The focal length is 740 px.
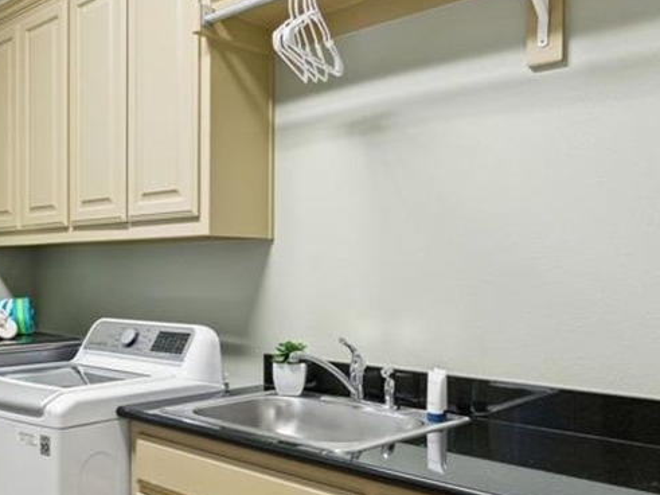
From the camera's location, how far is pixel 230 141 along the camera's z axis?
2.21 meters

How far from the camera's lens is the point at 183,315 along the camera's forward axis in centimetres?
260

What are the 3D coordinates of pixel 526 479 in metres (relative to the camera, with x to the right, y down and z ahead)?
(0.32, 0.40, 1.36)

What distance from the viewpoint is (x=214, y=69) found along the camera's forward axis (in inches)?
84.7

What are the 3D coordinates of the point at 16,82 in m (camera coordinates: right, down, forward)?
(-1.26, -0.67, 2.79)

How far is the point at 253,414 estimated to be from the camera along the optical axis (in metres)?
2.05

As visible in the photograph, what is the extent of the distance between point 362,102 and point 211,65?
0.45 meters

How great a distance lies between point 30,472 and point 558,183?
1.45m

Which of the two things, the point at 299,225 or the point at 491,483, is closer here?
the point at 491,483

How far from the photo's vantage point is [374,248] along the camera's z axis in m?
2.13

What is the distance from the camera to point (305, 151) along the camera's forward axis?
7.52 ft

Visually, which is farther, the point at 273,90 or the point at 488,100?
the point at 273,90

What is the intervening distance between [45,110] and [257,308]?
114 cm

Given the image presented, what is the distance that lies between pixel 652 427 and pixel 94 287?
206cm

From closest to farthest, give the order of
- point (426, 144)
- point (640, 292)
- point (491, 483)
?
point (491, 483) < point (640, 292) < point (426, 144)

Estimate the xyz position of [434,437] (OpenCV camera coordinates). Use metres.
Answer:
(0.21, 0.42, 1.70)

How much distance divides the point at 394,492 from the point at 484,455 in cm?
25

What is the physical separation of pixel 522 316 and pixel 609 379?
0.74 feet

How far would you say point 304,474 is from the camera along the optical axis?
4.93 ft

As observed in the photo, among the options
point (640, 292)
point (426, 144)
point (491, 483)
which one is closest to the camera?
point (491, 483)

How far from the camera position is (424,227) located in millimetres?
2050

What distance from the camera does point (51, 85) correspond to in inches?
104
